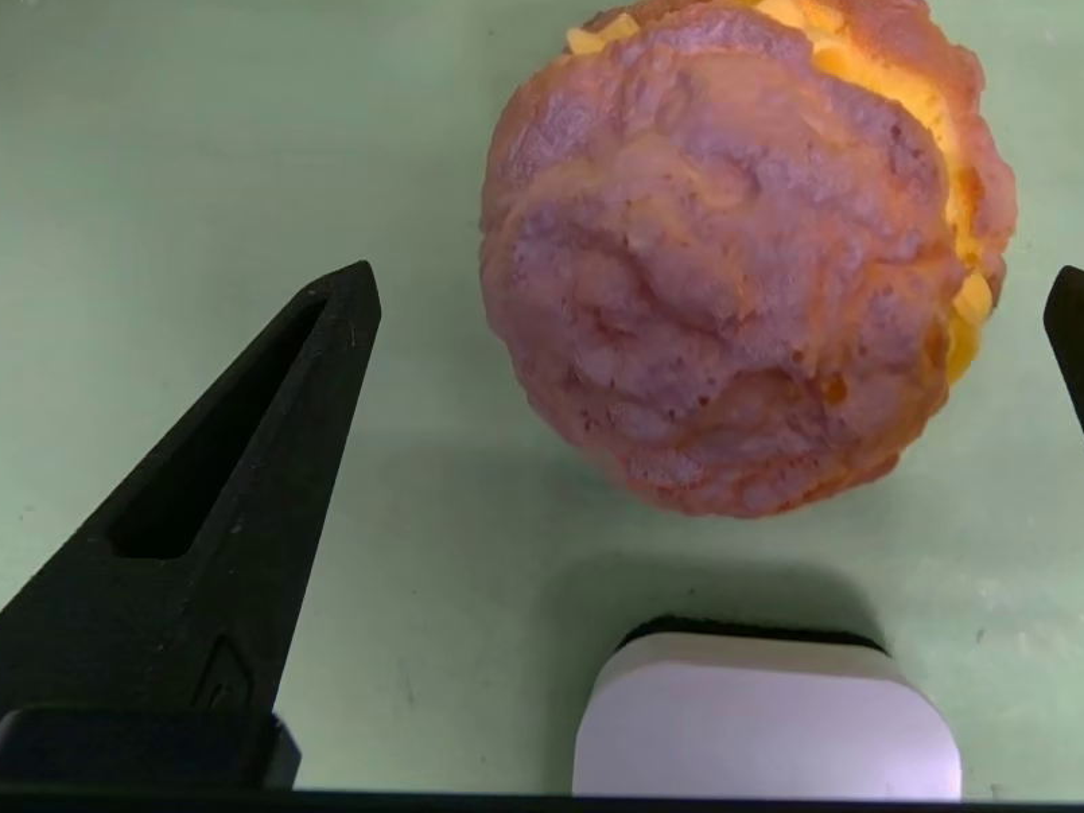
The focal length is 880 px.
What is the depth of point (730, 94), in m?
0.10
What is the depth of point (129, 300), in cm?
15.7
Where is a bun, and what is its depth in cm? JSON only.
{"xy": [741, 234], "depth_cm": 9.1}
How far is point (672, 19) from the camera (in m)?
0.10
